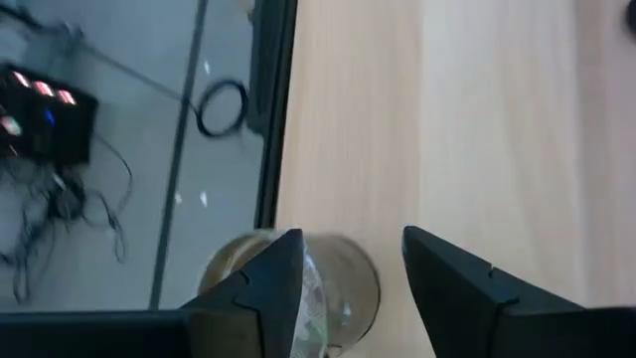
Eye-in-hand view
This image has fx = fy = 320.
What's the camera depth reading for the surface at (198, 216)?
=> 1.6 meters.
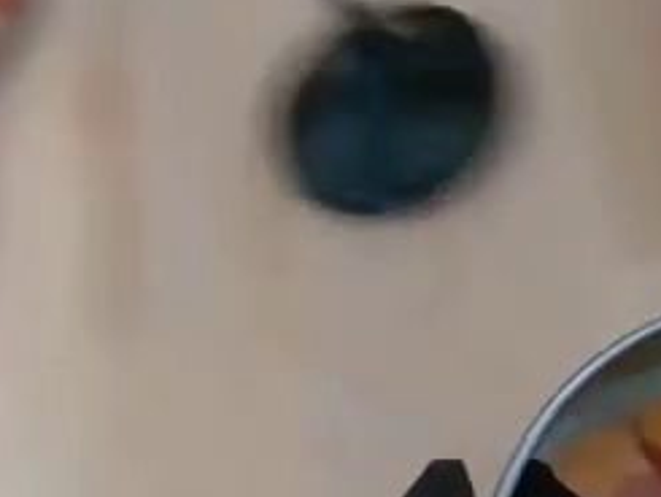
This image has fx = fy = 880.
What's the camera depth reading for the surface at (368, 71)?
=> 0.3 meters.
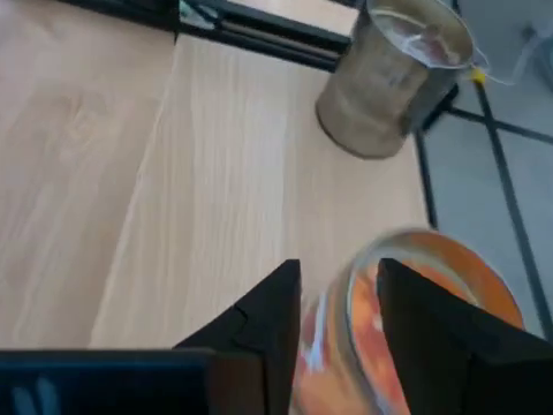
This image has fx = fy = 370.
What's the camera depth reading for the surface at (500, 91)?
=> 2.0 meters.
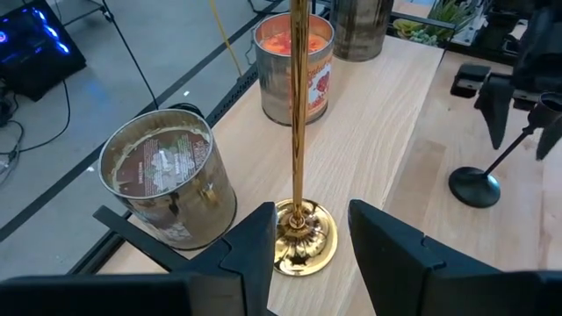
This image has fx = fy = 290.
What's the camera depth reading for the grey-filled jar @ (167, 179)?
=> 0.2 meters.
